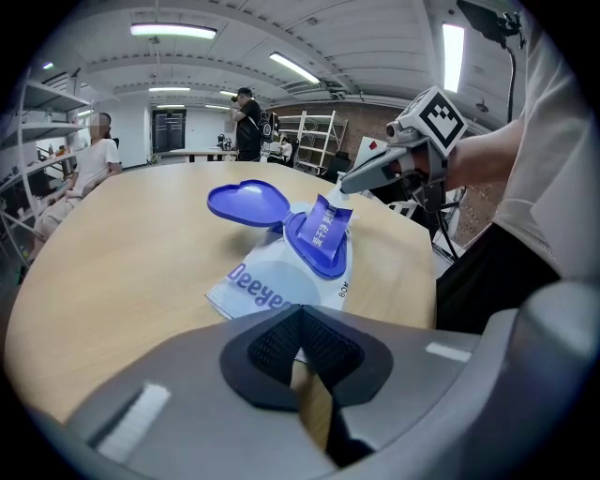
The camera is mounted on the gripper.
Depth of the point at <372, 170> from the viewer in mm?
164 mm
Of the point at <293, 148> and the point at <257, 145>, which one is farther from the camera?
the point at <293, 148>
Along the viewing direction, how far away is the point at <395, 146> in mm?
161 mm
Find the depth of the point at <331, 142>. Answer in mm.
3524 mm
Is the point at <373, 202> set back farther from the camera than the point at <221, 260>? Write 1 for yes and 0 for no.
1
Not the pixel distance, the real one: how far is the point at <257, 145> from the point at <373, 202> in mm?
1677 mm
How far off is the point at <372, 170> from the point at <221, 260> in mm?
224 mm
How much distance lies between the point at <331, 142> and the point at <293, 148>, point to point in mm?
1096 mm
